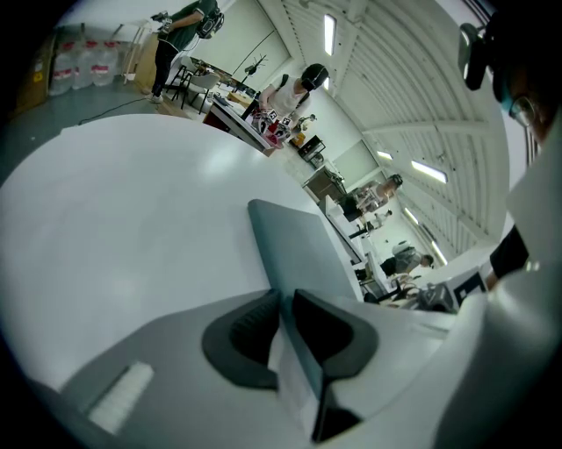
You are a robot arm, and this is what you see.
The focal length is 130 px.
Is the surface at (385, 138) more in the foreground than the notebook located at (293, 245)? No.
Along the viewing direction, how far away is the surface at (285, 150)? Judging by eye, the surface at (285, 150) is 4.19 m from the camera.
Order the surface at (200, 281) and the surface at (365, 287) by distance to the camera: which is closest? Of the surface at (200, 281) and the surface at (365, 287), the one in front from the camera's view is the surface at (200, 281).
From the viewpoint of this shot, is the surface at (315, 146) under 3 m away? No.
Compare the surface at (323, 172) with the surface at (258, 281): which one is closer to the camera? Between the surface at (323, 172) and the surface at (258, 281), the one closer to the camera is the surface at (258, 281).
